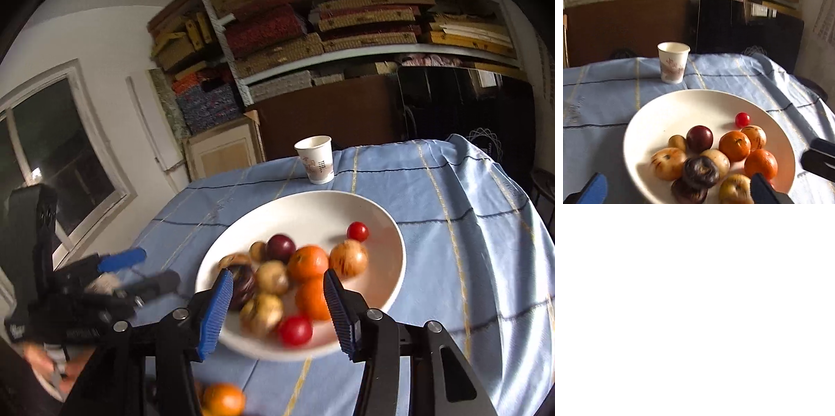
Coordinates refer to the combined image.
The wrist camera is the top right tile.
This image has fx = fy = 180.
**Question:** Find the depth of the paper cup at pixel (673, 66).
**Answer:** 395 millimetres

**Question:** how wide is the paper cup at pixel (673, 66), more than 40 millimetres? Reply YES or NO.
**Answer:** YES

